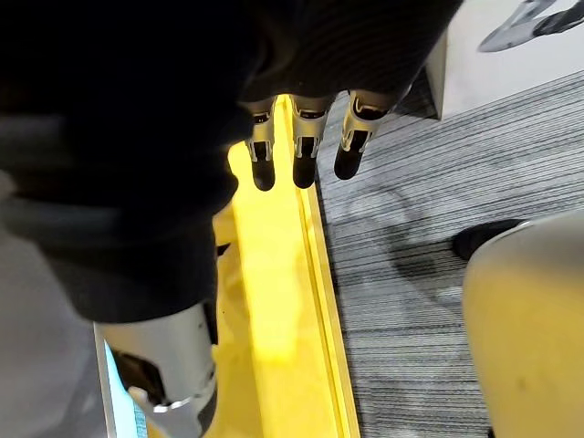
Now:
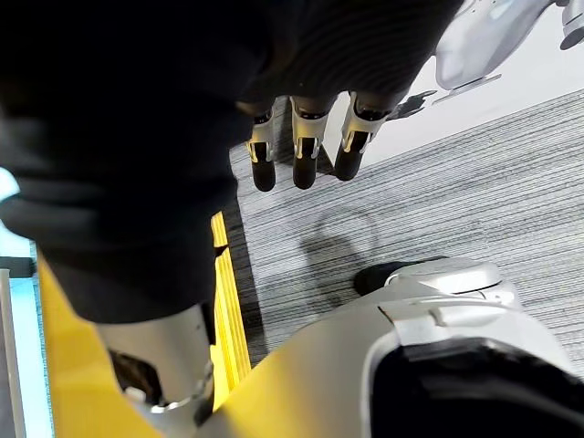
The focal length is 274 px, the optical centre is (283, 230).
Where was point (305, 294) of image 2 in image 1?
[390, 256]
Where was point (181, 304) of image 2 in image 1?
on the gripper
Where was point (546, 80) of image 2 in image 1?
out of view
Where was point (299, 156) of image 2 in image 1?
on the gripper
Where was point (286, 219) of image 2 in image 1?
[371, 173]
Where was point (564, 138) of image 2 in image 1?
out of view
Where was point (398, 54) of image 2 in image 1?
on the gripper
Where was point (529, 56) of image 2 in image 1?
out of view
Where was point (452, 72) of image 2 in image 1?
out of view
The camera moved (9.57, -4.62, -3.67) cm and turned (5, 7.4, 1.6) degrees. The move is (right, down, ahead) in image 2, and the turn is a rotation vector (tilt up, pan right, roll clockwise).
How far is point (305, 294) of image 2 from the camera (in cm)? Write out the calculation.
In image 1: (390, 256)
Lens distortion: small
Without the rotation = (390, 256) rotated by (-5, -7.4, -1.6) degrees = (353, 276)
Parallax in x = 353 − 305 = 48 px
Pixels from centre = 353 − 283 = 70 px
Depth = (focal length × move right − pixels from centre × move ahead) ÷ parallax = (274 × 9.57 − 70 × (-3.67)) ÷ 48 = (2622.18 − (-256.9)) ÷ 48 = 2879.08 ÷ 48 = 60.0 cm
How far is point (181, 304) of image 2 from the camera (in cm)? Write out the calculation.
In image 1: it moves with the camera, so can't triangulate
Estimated depth ≈ 6.4 cm
